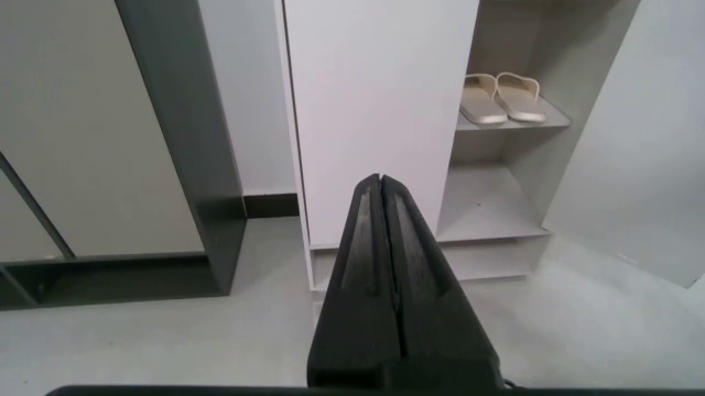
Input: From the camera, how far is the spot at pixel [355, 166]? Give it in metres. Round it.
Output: About 0.58 metres.
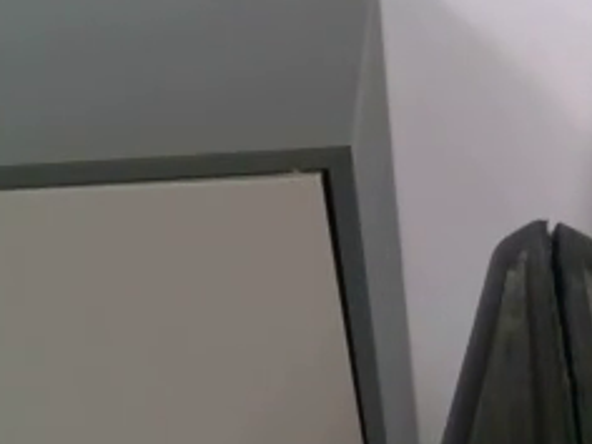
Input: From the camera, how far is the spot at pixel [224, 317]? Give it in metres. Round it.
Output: About 0.38 metres.
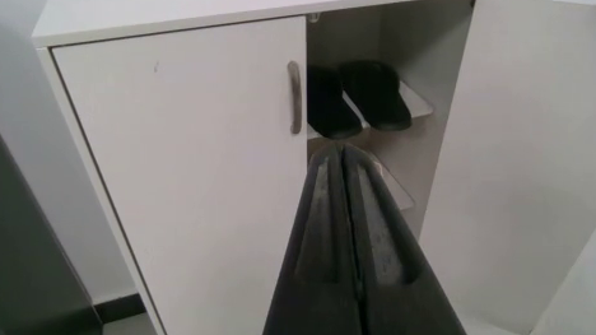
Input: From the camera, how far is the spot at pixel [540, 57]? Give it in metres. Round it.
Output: About 0.51 metres.
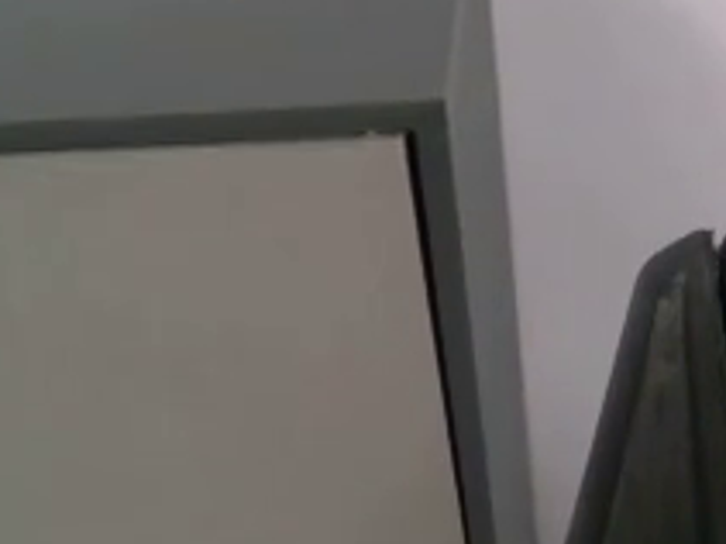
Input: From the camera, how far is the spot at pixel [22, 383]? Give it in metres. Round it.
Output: About 0.41 metres.
